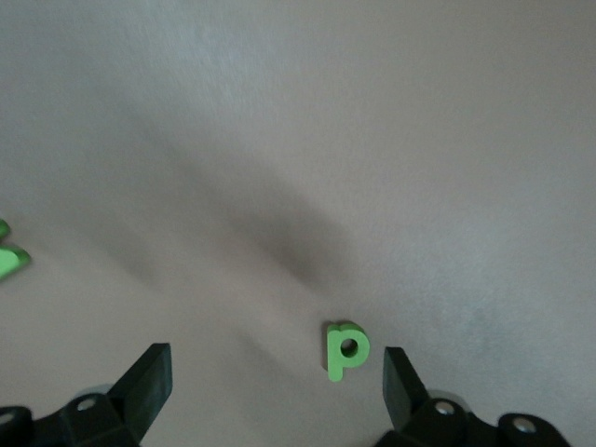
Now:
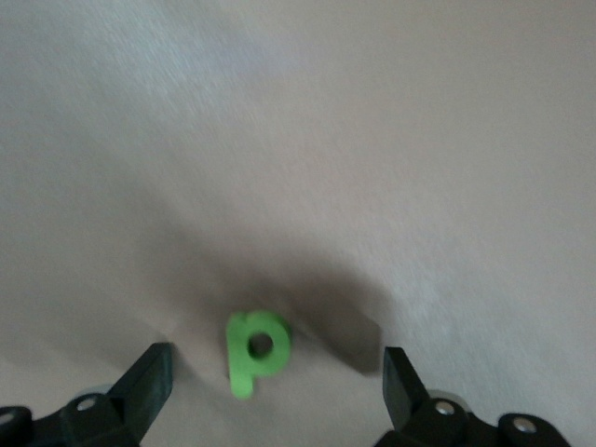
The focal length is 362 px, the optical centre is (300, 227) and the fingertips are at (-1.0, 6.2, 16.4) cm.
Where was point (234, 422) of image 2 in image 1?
[327, 398]
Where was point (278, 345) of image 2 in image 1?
[361, 348]
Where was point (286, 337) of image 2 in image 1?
[367, 343]
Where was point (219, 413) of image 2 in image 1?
[317, 392]
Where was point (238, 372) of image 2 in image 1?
[334, 364]
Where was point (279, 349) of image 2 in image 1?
[362, 350]
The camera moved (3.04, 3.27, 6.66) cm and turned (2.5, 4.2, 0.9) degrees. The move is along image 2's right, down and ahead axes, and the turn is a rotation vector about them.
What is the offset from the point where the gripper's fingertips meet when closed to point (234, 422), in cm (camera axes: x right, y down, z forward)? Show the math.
Match in image 1: (327, 398)
Lens distortion: small
Corrected for the turn = (327, 398) rotated by (-2.5, -4.2, -0.9) degrees = (304, 417)
Disparity in x = 304 - 234 = 70 px
Pixels from centre = 304 - 300 = 4 px
Depth = (focal length * move right - pixels from centre * move ahead) / disparity = (362 * 3.04 - 4 * 6.66) / 70 = (1100.48 - 26.64) / 70 = 1073.84 / 70 = 15.3 cm
Right of the camera = (x - centre x) * depth / focal length = (234 - 300) * 15.3 / 362 = -2.8 cm
Down from the camera = (y - centre y) * depth / focal length = (422 - 227) * 15.3 / 362 = 8.2 cm
From the fingertips = (right, down, depth) - fingertips = (-2.8, 8.2, 15.3) - (-1.0, 6.2, 16.4) = (-1.8, 2.0, -1.1) cm
Would closing now pinch that exact spot? no
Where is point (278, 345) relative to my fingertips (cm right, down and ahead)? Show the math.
Match in image 1: (361, 348)
Lens distortion: small
Corrected for the turn = (361, 348) rotated by (-2.5, -4.2, -0.9) degrees = (337, 364)
Disparity in x = 337 - 278 = 59 px
Pixels from centre = 337 - 300 = 37 px
Depth = (focal length * move right - pixels from centre * move ahead) / disparity = (362 * 3.04 - 37 * 6.66) / 59 = (1100.48 - 246.42) / 59 = 854.06 / 59 = 14.5 cm
Right of the camera = (x - centre x) * depth / focal length = (278 - 300) * 14.5 / 362 = -0.9 cm
Down from the camera = (y - centre y) * depth / focal length = (345 - 227) * 14.5 / 362 = 4.7 cm
From the fingertips = (right, down, depth) - fingertips = (-0.9, 4.7, 14.5) - (-1.0, 6.2, 16.4) = (0.1, -1.5, -1.9) cm
Would closing now pinch that exact spot? maybe
